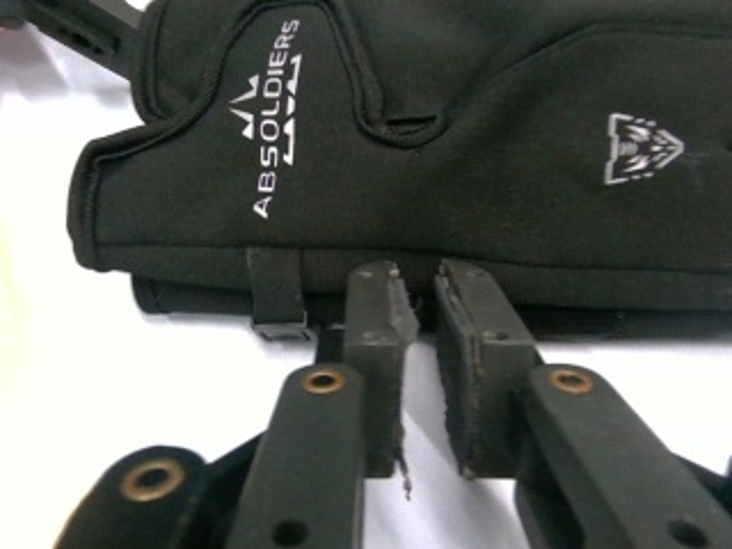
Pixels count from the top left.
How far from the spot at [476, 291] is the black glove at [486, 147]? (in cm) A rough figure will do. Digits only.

3

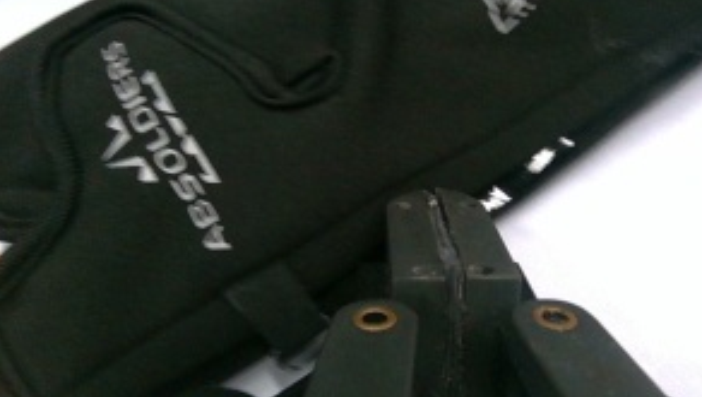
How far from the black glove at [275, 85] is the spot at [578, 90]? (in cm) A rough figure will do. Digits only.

8

